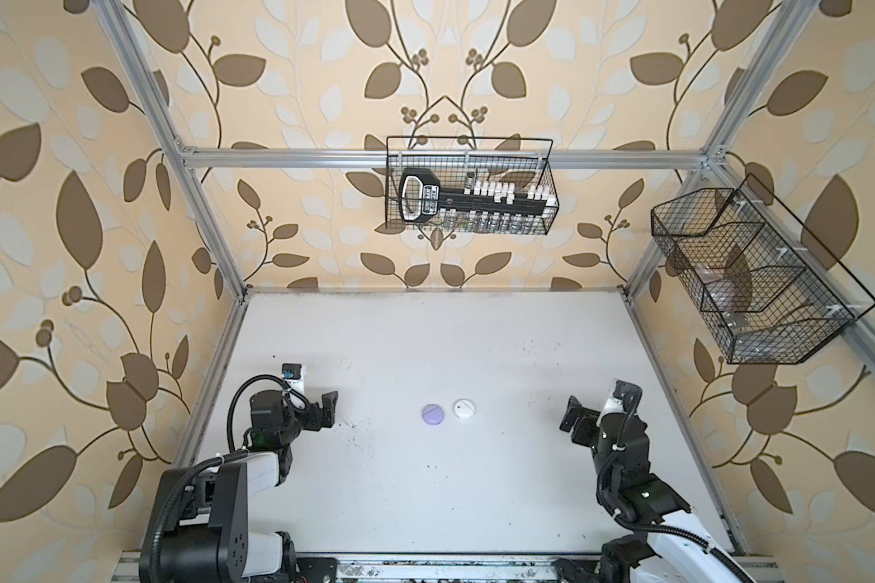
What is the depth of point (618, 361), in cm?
106.4
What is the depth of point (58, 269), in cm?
64.6
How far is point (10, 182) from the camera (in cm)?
56.5
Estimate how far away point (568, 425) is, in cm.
77.3
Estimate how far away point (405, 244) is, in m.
1.14
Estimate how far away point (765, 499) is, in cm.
80.0
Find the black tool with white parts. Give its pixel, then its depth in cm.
(422, 195), 84.7 cm
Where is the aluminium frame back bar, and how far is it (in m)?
(188, 157), 0.932 m
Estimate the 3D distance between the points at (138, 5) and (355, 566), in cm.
109.9
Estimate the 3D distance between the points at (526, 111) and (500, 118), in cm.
5.4
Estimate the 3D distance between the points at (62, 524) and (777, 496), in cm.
124.4
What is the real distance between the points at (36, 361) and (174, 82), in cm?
60.3
